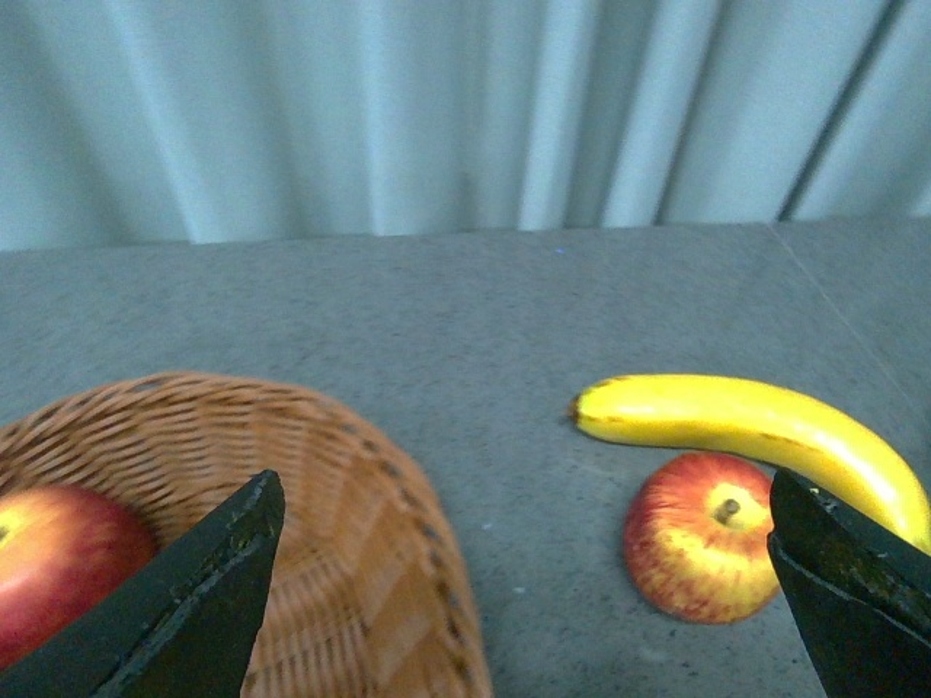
Query: What move do the gripper fingers need, in their own frame, to reach the table apple near (707, 534)? (in cm) Use a full sentence.
Result: Relative to the jaws and in their own frame, the table apple near (707, 534) is 9.0 centimetres to the right, 11.1 centimetres down and 9.1 centimetres forward.
